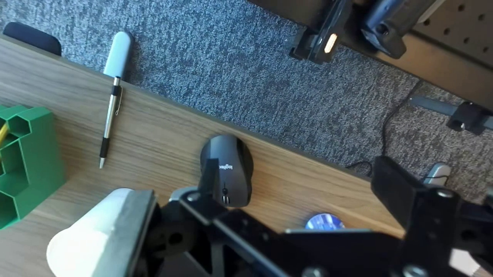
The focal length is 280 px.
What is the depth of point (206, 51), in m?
1.02
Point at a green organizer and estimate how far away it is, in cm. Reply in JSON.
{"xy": [31, 168], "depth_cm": 32.8}
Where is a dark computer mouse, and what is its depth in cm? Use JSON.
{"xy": [225, 148], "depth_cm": 34.4}
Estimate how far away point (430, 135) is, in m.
1.14
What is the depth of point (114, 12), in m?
0.98
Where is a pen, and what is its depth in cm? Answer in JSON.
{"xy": [115, 96], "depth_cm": 34.6}
